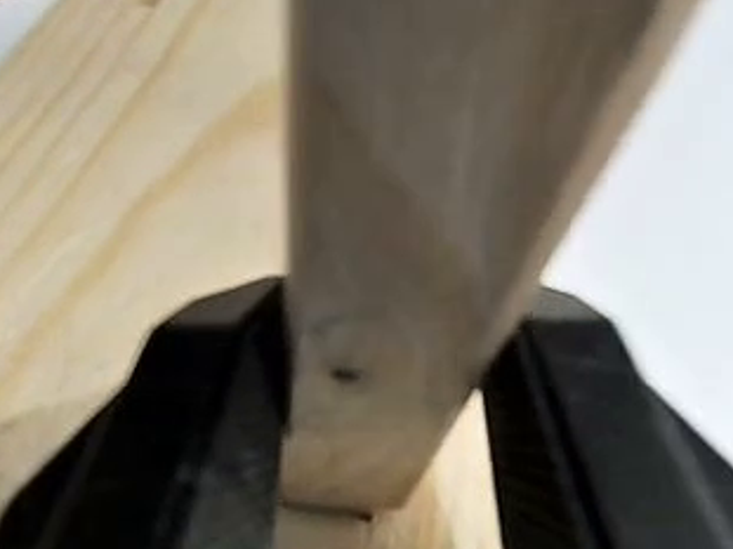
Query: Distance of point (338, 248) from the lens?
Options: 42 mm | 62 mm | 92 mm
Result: 62 mm
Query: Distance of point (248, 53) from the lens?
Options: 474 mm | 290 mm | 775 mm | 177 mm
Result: 177 mm
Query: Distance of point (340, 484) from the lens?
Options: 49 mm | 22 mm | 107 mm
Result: 107 mm
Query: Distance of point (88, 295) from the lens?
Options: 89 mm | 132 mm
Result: 132 mm
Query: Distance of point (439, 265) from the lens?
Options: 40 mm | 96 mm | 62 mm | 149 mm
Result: 62 mm
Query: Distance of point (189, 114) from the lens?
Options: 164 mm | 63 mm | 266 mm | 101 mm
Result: 164 mm
